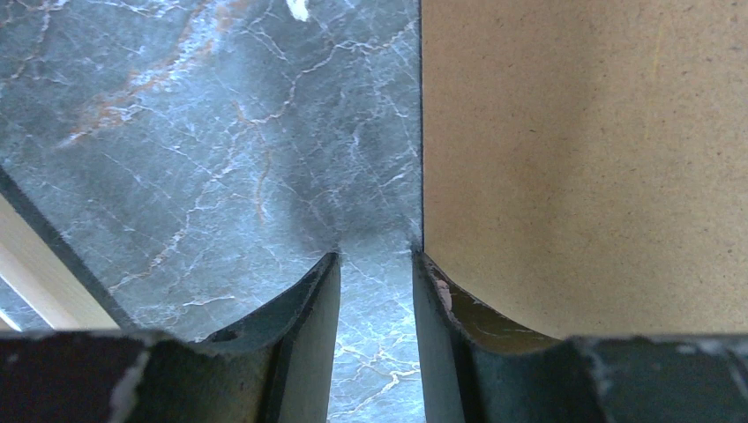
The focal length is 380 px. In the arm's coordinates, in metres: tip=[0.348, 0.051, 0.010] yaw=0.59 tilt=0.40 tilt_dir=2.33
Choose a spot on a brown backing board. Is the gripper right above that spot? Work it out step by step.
Brown backing board: at (585, 92)
Spot straight below the gripper: (375, 257)
Gap right in the image ≈ 0.065 m
Gap up in the image ≈ 0.065 m
Image right, in the arm's axes = (cos(yaw), sin(yaw)) = (cos(0.59), sin(0.59)) = (0.831, 0.556)
Image up, in the arm's axes = (-sin(yaw), cos(yaw)) = (-0.556, 0.831)
Move = gap right × image right + gap up × image up = 0.065 × (0.831, 0.556) + 0.065 × (-0.556, 0.831) = (0.018, 0.090) m
Target = tip + move = (0.348, 0.051) + (0.018, 0.090) = (0.366, 0.141) m
Length of the move = √(0.018² + 0.090²) = 0.092 m
Lined up (within 0.02 m)? 0.092 ≥ 0.02, so no
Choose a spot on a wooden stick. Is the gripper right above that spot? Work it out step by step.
Wooden stick: at (34, 272)
Spot straight below the gripper: (375, 257)
Gap right in the image ≈ -0.131 m
Gap up in the image ≈ -0.001 m
Image right, in the arm's axes = (cos(yaw), sin(yaw)) = (cos(0.59), sin(0.59)) = (0.831, 0.556)
Image up, in the arm's axes = (-sin(yaw), cos(yaw)) = (-0.556, 0.831)
Move = gap right × image right + gap up × image up = -0.131 × (0.831, 0.556) + (-0.001) × (-0.556, 0.831) = (-0.108, -0.074) m
Target = tip + move = (0.348, 0.051) + (-0.108, -0.074) = (0.240, -0.023) m
Length of the move = √((-0.108)² + (-0.074)²) = 0.131 m
Lined up (within 0.02 m)? 0.131 ≥ 0.02, so no
